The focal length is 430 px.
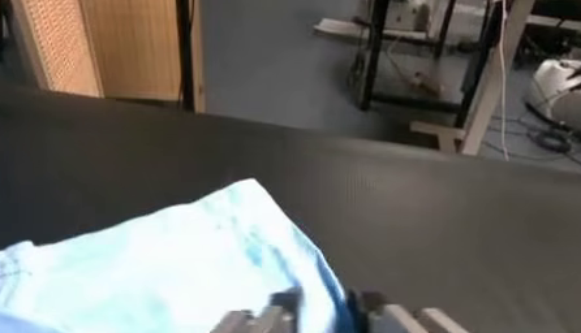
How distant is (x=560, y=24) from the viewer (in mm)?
3075

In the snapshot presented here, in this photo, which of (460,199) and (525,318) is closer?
(525,318)

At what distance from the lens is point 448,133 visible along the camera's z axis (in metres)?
2.066

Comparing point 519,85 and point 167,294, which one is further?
point 519,85

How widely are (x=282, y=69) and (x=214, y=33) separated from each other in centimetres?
68.1

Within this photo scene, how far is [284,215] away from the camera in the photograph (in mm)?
274

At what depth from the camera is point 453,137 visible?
2030 mm

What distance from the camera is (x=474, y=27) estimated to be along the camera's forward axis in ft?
10.658

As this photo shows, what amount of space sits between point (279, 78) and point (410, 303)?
90.97 inches

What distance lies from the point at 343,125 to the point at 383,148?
173.6 centimetres

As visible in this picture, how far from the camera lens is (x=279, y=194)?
296 millimetres

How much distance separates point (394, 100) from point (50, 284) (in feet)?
7.072

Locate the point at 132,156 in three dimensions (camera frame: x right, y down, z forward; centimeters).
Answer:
(-11.5, -0.7, 31.8)

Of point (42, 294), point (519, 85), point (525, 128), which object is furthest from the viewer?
point (519, 85)

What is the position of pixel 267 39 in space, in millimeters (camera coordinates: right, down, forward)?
(-150, -850, 2972)

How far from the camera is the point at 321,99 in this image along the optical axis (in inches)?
90.14

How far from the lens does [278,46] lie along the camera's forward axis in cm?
287.6

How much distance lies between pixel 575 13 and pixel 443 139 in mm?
2017

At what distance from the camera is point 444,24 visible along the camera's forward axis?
291.9 cm

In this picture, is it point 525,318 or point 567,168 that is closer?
point 525,318

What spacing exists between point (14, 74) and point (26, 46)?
1589 mm

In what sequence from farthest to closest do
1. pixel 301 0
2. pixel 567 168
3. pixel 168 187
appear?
pixel 301 0 → pixel 567 168 → pixel 168 187

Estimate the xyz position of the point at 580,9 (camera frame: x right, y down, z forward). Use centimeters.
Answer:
(210.0, -113.3, 309.6)
